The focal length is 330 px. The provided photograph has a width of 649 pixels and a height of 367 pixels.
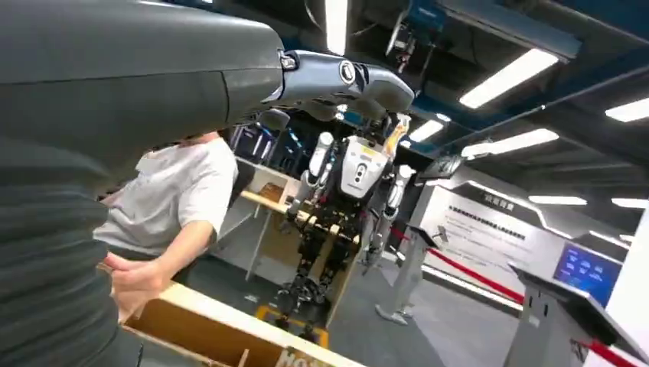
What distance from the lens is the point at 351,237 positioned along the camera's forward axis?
2645mm

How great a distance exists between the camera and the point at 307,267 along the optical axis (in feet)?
9.23

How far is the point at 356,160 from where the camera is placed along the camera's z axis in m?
2.46

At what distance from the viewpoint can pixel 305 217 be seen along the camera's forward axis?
275.0cm
